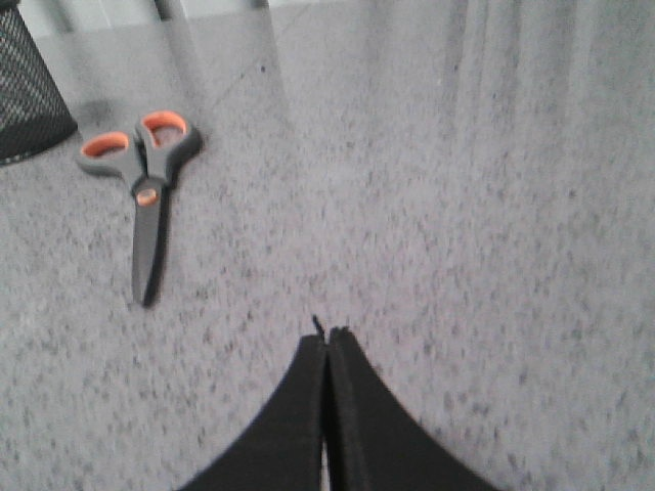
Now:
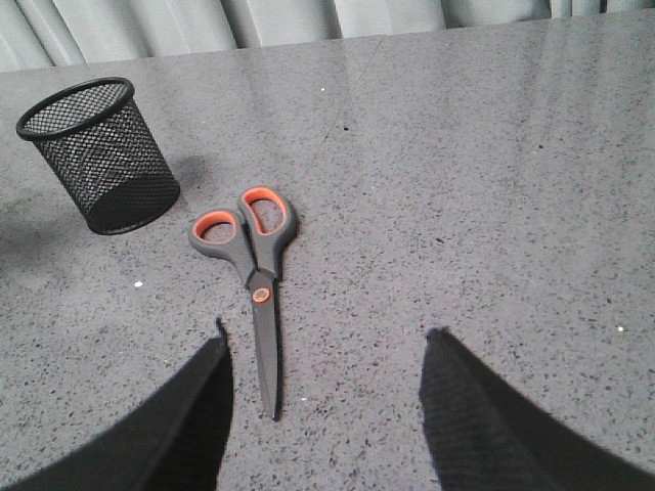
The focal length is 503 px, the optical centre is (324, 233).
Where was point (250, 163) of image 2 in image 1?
[157, 101]
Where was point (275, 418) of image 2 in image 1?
[145, 304]
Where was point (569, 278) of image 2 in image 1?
[480, 160]
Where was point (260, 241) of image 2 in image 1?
[153, 153]
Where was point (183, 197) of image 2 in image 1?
[79, 133]
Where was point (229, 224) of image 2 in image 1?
[125, 149]
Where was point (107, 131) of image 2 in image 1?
out of view
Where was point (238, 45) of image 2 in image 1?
[162, 18]
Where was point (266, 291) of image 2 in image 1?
[152, 192]
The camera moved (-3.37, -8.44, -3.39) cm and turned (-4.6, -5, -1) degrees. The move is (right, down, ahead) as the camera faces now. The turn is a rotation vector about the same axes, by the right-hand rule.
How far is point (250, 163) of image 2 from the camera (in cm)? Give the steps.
Same point in image 1: (157, 101)
Lens distortion: small
Corrected for the turn = (157, 101) rotated by (4.6, 5, 1) degrees = (204, 58)
Parallax in y = 58 - 163 = -105 px
Pixels from centre = 58 - 233 = -175 px
Depth = (focal length · move down - pixels from centre · move ahead) / parallax = (503 · (-8.44) - (-175) · (-3.39)) / (-105) = (-4245.32 - 593.25) / (-105) = -4838.57 / (-105) = 46.1 cm
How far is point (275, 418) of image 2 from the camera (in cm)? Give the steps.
Same point in image 1: (145, 304)
Lens distortion: small
Corrected for the turn = (145, 304) rotated by (4.6, 5, 1) degrees = (193, 259)
Parallax in y = 259 - 418 = -159 px
Pixels from centre = 259 - 233 = 26 px
Depth = (focal length · move down - pixels from centre · move ahead) / parallax = (503 · (-8.44) - 26 · (-3.39)) / (-159) = (-4245.32 - (-88.14)) / (-159) = -4157.18 / (-159) = 26.1 cm
